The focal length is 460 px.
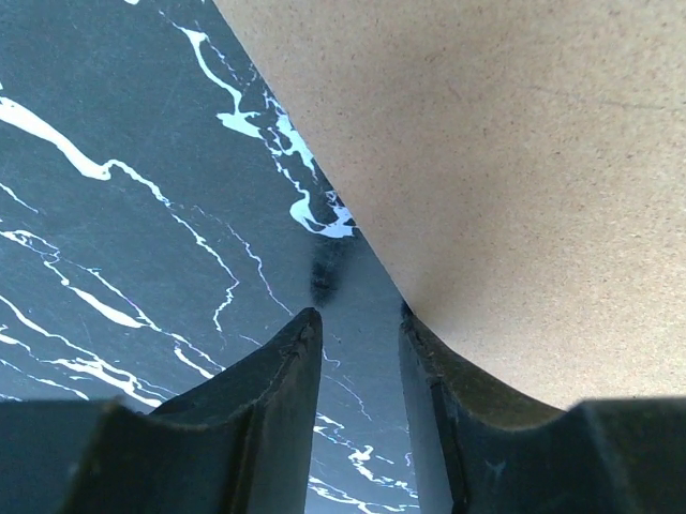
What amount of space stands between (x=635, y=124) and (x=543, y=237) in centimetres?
3.2

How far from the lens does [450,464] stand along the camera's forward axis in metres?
0.063

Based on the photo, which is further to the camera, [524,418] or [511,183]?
[511,183]

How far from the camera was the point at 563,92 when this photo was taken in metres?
0.083

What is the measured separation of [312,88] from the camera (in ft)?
0.308

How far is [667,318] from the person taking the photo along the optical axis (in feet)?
0.396

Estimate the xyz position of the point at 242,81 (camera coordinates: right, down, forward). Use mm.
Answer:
(-21, -37, 98)

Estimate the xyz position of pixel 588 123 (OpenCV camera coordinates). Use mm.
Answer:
(47, -25, 86)

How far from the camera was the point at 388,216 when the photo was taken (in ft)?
0.376

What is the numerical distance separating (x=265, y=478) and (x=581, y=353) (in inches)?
4.36

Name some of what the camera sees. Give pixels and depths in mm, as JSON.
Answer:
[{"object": "board", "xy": [585, 161], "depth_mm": 92}]

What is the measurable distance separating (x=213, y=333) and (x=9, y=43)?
4.15 inches

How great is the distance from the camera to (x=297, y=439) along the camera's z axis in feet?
0.324

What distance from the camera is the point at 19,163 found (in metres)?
0.127

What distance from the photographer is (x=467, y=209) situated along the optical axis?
0.107 metres

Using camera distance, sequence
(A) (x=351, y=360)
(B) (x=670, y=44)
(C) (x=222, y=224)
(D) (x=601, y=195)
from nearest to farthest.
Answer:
(B) (x=670, y=44)
(D) (x=601, y=195)
(C) (x=222, y=224)
(A) (x=351, y=360)

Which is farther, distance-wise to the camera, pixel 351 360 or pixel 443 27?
pixel 351 360

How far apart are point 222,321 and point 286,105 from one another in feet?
0.304
